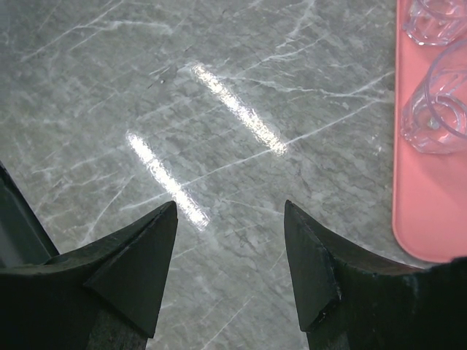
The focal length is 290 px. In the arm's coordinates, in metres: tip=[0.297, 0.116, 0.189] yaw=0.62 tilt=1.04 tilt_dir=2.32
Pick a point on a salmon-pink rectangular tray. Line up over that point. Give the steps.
Salmon-pink rectangular tray: at (430, 182)
Spot straight below the gripper: (270, 213)
Offset right in the image ≈ 0.164 m
Offset up in the image ≈ 0.030 m
Image right, in the arm's axes = (cos(yaw), sin(yaw)) = (cos(0.62), sin(0.62)) = (0.814, 0.581)
Image up, in the arm's axes = (-sin(yaw), cos(yaw)) = (-0.581, 0.814)
Move = offset right · image right + offset up · image up = 0.164 · (0.814, 0.581) + 0.030 · (-0.581, 0.814) = (0.116, 0.120) m
Goal = tip + move = (0.297, 0.116) + (0.116, 0.120) = (0.413, 0.236) m
Distance to move = √(0.116² + 0.120²) = 0.167 m
Lined up already (within 0.02 m)? 0.167 ≥ 0.02, so no
